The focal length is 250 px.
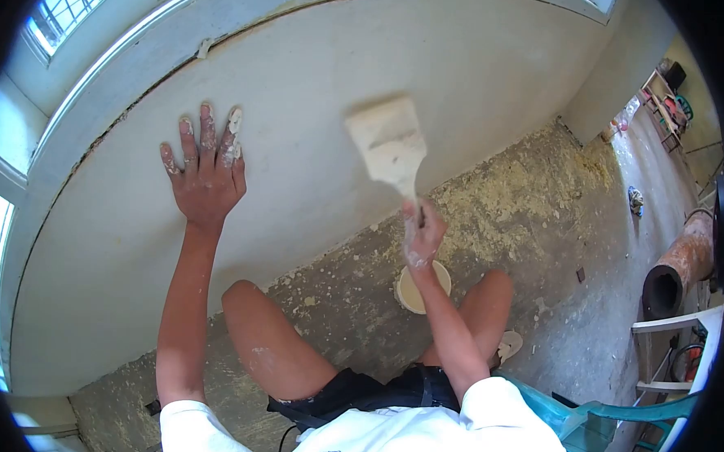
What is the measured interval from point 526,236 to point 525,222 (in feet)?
0.185

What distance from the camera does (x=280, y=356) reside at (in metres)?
0.393

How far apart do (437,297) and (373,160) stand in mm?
226

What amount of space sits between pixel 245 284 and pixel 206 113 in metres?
0.379

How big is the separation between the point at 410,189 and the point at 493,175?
2.355 feet

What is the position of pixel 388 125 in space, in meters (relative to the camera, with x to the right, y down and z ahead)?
(0.035, -0.129, 0.302)

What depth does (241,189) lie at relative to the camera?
0.275 meters

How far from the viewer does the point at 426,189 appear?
85.7 cm

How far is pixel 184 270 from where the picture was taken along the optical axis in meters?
0.250

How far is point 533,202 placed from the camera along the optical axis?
85.5 cm

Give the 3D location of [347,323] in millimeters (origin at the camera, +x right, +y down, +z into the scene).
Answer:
(-44, 304, 744)

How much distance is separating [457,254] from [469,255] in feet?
0.148

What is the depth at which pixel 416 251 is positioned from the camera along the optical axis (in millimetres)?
349

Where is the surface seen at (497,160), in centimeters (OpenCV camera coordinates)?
(57.0, -27.6, 91.4)

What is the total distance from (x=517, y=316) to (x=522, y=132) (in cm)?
80.6

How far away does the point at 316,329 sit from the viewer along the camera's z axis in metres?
0.733

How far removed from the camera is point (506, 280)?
527 millimetres

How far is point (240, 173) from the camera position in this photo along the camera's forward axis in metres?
0.263
